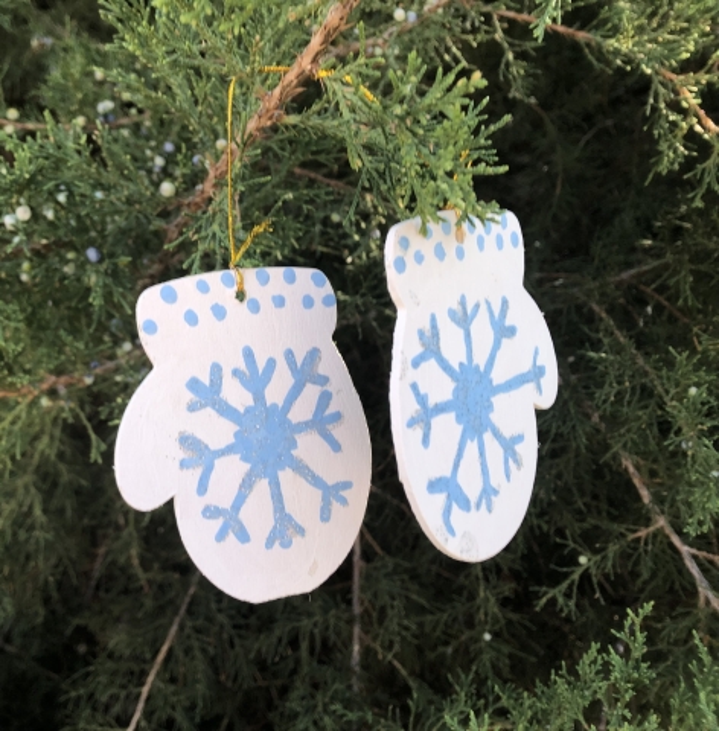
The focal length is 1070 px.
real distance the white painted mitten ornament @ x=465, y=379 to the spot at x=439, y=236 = 4 centimeters.
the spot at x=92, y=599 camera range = 47 centimeters.
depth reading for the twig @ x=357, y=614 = 41 centimeters.
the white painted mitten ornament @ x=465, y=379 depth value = 27 centimeters.
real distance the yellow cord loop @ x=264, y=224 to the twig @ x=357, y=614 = 19 centimeters.
